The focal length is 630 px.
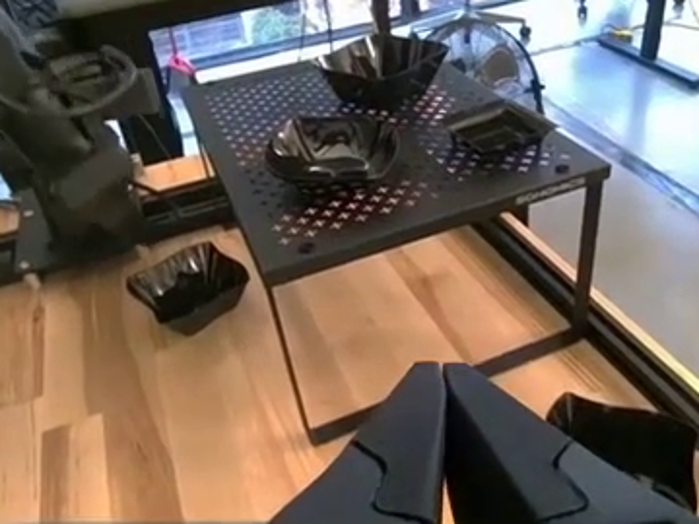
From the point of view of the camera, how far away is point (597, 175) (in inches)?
15.43

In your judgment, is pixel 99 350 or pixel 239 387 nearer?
pixel 239 387

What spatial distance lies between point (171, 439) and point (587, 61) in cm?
325.6

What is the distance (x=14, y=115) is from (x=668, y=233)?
195.3cm

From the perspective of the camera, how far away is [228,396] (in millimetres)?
478

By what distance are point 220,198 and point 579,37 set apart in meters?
3.249

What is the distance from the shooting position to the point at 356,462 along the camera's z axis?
0.226 feet

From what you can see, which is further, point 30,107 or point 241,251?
point 241,251

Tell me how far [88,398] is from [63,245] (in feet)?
0.672

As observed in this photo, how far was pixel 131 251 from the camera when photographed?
0.657 m

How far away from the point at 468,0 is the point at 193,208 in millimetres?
3184

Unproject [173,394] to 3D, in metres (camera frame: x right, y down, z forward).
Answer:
(-0.133, 0.102, 0.488)

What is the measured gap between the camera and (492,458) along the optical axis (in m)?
0.070

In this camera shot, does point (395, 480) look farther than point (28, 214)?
No

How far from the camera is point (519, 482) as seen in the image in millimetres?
63

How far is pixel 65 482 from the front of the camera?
0.433 meters

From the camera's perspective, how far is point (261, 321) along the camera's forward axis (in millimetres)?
545

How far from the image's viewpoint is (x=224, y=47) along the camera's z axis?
353.3cm

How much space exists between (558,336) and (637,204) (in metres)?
1.853

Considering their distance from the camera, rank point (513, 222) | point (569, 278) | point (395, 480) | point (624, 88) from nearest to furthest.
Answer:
1. point (395, 480)
2. point (569, 278)
3. point (513, 222)
4. point (624, 88)

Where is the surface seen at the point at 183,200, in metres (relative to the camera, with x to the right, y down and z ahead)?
(-0.179, -0.066, 0.699)

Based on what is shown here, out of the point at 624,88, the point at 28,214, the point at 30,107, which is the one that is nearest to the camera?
the point at 30,107

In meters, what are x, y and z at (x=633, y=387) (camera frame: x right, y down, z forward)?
(0.202, 0.089, 0.433)
